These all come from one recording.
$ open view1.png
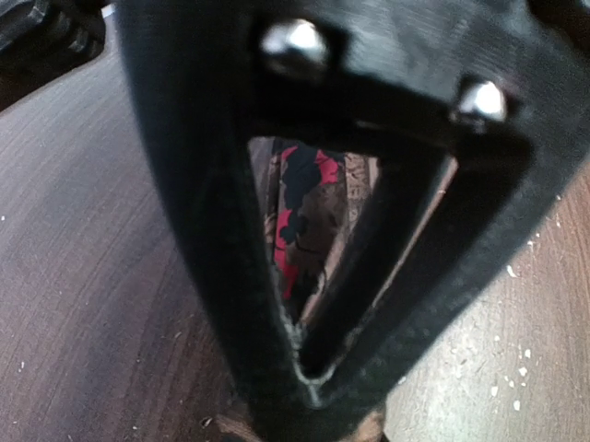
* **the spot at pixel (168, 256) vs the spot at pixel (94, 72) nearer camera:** the spot at pixel (168, 256)
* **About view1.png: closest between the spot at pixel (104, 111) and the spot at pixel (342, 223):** the spot at pixel (342, 223)
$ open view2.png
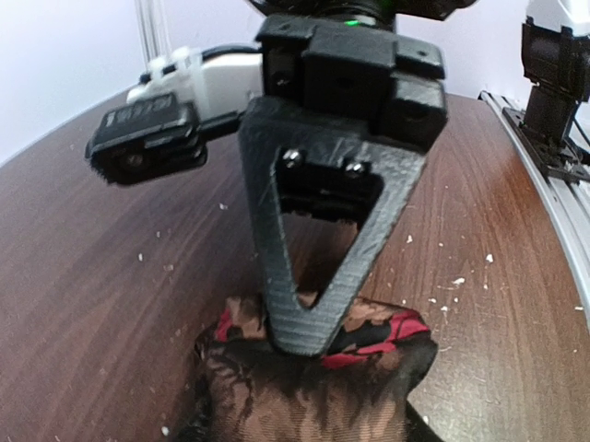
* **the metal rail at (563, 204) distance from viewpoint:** 21 cm
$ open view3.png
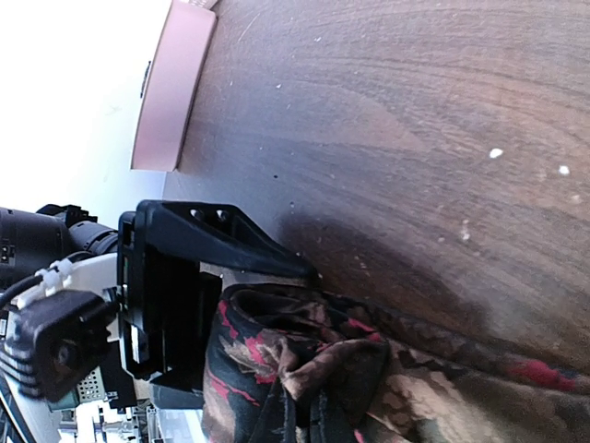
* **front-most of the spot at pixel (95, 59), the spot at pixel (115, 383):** the spot at pixel (95, 59)
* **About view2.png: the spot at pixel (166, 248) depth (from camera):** 18 cm
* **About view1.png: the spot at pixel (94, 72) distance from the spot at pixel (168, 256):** 27 cm
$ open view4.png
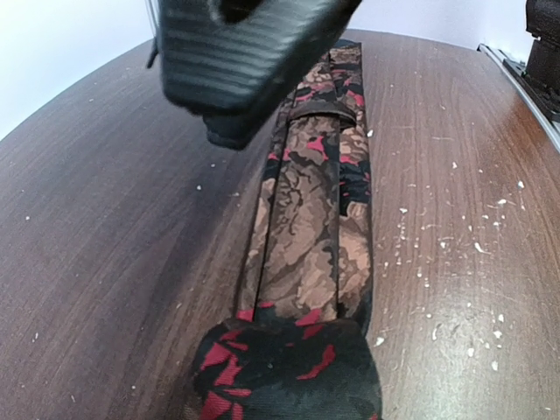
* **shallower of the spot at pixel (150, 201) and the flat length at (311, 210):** the flat length at (311, 210)
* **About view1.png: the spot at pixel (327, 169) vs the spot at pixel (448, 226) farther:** the spot at pixel (327, 169)
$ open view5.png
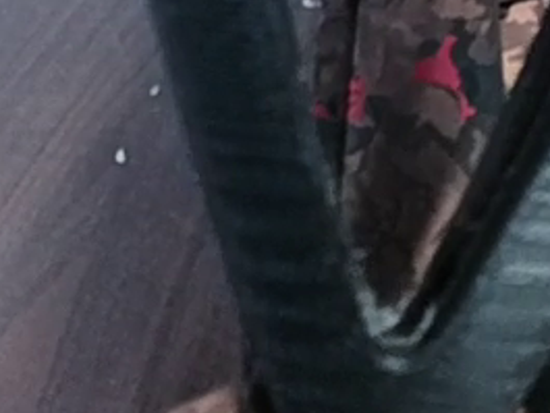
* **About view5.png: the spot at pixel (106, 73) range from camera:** 19 cm
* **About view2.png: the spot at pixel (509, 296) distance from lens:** 14 cm
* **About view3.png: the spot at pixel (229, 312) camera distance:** 10 cm
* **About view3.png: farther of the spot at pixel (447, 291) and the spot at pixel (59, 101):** the spot at pixel (59, 101)
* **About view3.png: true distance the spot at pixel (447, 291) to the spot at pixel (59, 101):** 77 cm
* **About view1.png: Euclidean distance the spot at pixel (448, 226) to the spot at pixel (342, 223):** 7 cm
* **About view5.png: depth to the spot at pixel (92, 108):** 18 cm
